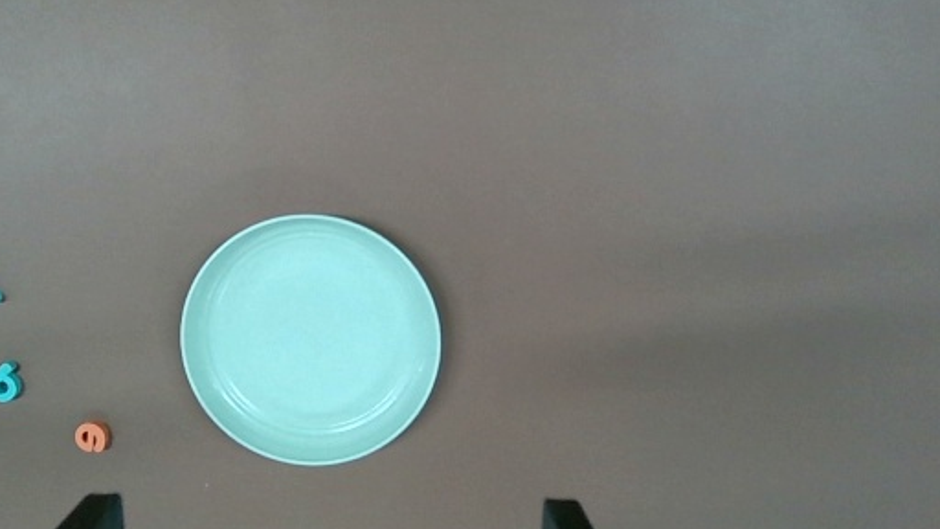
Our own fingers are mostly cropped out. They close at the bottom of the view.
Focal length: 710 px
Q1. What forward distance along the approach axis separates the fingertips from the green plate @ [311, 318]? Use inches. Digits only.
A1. 15.5

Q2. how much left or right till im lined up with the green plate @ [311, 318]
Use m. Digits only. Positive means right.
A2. -0.045

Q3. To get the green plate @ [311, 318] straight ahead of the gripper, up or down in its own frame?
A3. down

